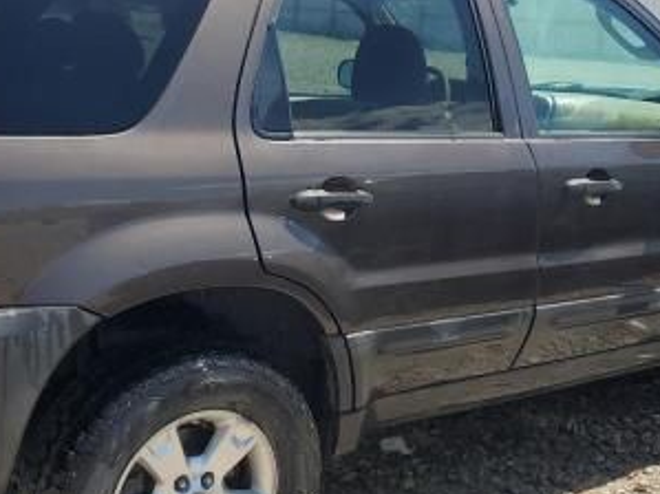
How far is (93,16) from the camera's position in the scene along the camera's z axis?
261cm

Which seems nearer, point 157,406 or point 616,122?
point 157,406

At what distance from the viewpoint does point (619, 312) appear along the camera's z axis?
3.74m

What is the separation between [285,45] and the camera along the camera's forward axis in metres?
2.93

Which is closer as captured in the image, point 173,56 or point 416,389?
point 173,56

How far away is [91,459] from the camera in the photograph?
2593mm

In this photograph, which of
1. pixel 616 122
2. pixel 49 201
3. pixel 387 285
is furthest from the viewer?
pixel 616 122

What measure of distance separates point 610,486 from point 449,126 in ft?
5.19

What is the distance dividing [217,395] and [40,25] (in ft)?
3.34

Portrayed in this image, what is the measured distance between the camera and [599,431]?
175 inches

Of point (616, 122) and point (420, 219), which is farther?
point (616, 122)

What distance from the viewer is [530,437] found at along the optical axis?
14.2 feet

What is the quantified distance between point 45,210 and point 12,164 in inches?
5.1

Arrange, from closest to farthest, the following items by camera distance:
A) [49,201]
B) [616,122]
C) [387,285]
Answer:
[49,201] → [387,285] → [616,122]

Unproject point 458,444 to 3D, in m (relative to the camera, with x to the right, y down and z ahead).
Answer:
(0.50, 0.77, 4.23)

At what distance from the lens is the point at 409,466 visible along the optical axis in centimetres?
404

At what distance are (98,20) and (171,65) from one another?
0.69 feet

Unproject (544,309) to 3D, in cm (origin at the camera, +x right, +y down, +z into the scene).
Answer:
(69, 20, 351)

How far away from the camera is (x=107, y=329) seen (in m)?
2.76

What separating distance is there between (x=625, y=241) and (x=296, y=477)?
4.77 ft

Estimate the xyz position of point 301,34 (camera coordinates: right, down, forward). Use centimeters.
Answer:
(-8, -59, 300)

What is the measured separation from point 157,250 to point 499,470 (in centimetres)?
196

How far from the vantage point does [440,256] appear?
10.5 feet
